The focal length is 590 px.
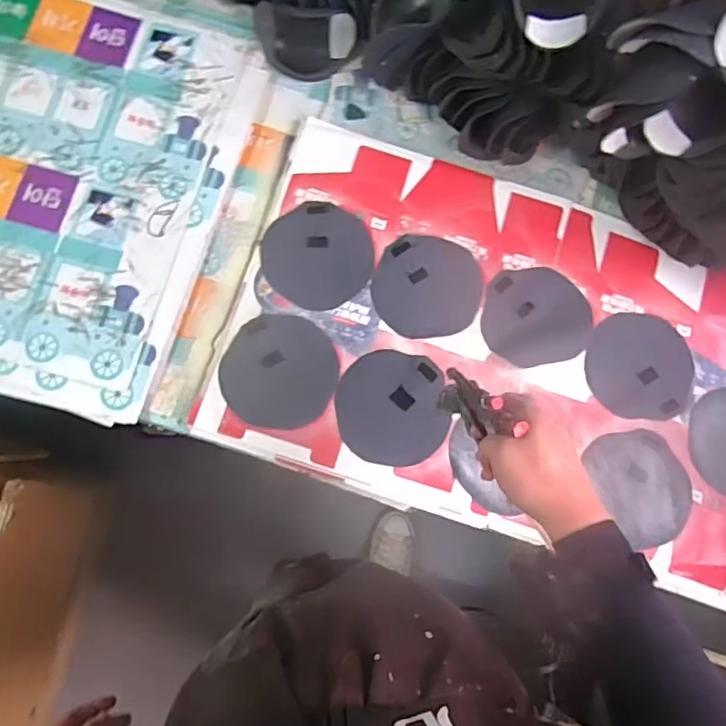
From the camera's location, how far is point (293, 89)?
2.886 ft

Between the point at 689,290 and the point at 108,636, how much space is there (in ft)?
5.234

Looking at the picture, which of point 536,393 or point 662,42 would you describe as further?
point 536,393

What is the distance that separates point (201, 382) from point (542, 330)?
0.463 meters

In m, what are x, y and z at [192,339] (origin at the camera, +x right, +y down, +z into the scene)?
(-0.226, -0.032, 0.780)

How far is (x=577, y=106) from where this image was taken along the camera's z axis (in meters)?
0.776

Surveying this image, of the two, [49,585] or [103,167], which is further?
[49,585]

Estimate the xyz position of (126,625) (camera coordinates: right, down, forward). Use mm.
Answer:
(-645, 715, 1600)

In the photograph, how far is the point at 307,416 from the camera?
75.7 cm

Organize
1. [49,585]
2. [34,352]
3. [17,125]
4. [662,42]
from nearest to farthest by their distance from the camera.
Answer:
1. [662,42]
2. [34,352]
3. [17,125]
4. [49,585]

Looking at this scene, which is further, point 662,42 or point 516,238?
point 516,238

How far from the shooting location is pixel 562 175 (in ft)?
2.875

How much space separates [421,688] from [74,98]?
0.867 metres

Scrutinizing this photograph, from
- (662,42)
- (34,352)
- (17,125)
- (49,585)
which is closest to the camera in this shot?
(662,42)

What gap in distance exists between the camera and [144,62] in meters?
0.857

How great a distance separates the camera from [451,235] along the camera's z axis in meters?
0.826

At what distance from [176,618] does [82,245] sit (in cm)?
125.2

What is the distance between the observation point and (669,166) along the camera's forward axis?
28.96 inches

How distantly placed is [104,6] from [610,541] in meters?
0.981

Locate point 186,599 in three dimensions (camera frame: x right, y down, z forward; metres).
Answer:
(-0.505, 0.677, 1.687)

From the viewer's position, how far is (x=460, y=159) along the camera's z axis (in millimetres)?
871

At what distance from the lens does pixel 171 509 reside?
1682 millimetres

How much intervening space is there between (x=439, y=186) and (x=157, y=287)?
0.414 metres
